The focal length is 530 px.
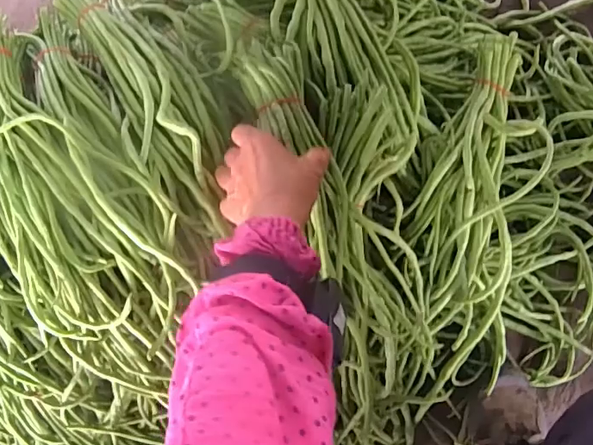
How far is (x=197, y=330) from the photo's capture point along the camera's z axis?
319mm

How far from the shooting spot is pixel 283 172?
41.4 centimetres

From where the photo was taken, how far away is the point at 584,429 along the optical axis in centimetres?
25.4

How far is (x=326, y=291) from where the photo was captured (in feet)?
1.226

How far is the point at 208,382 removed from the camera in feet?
0.925

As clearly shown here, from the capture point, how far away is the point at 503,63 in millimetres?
576
